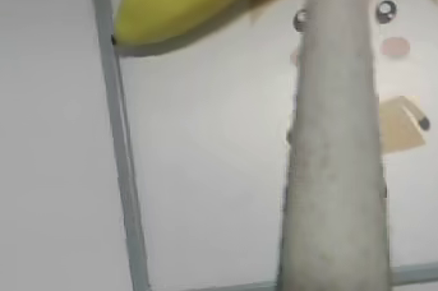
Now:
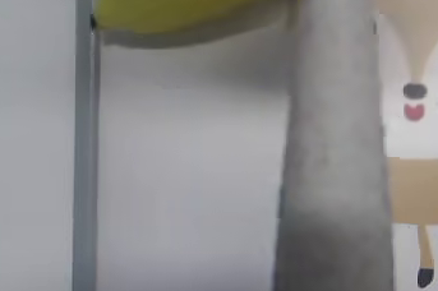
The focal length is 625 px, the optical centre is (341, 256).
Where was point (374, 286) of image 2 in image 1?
moved
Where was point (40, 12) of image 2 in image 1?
[72, 45]
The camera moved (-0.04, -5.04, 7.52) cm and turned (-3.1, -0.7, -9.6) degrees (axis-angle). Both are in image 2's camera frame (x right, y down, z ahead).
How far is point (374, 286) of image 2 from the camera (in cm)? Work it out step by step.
Match in image 1: it moved, so can't triangulate
Depth by eye ≈ 8.9 cm
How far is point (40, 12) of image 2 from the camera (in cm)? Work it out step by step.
Match in image 1: (72, 45)
Lens distortion: small
Corrected for the turn = (72, 45) rotated by (3.1, 0.7, 9.6) degrees = (118, -35)
Disparity in x = 118 - 40 = 78 px
Pixels from centre = 118 - 341 = -223 px
Depth = (focal length * move right - pixels from centre * move ahead) / disparity = (625 * (-0.04) - (-223) * 7.52) / 78 = (-25 - (-1676.96)) / 78 = 1651.96 / 78 = 21.2 cm
